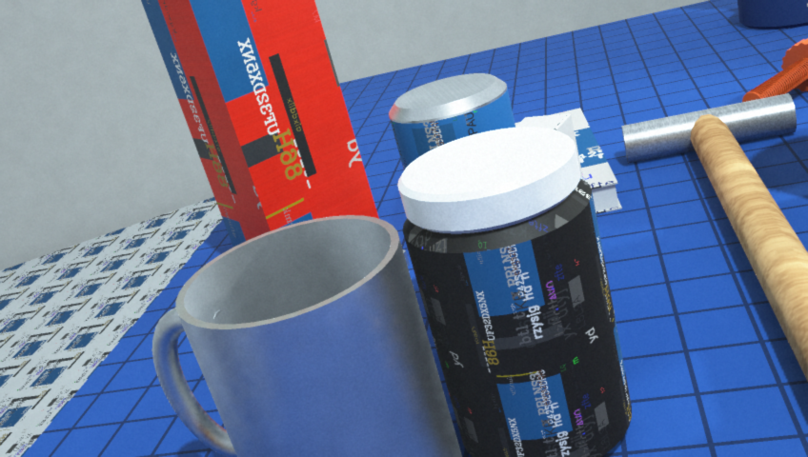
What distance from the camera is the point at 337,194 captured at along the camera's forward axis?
1.795 ft

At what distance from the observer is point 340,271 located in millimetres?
337

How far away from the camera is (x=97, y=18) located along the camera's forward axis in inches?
122.97

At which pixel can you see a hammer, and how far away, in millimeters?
(742,195), 443 millimeters

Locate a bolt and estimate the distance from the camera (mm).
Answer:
[786,77], 594 mm

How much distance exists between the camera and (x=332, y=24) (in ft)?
11.113

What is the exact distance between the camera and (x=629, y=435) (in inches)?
13.08

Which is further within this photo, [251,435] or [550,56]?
[550,56]

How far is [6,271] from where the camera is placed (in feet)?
10.702

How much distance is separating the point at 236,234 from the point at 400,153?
0.236 meters

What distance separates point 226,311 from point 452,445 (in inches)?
3.96

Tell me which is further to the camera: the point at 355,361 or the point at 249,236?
the point at 249,236

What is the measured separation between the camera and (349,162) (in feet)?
1.800

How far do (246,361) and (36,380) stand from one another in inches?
90.19

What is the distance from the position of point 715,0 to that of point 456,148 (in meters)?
0.774

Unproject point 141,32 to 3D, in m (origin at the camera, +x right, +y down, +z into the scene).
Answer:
(-1.004, -0.749, 3.184)

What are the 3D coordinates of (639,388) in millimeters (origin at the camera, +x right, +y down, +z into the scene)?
(101, 69, 357)

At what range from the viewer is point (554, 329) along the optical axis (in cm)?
29.1

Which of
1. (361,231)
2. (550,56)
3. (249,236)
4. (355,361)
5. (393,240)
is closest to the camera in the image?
(355,361)
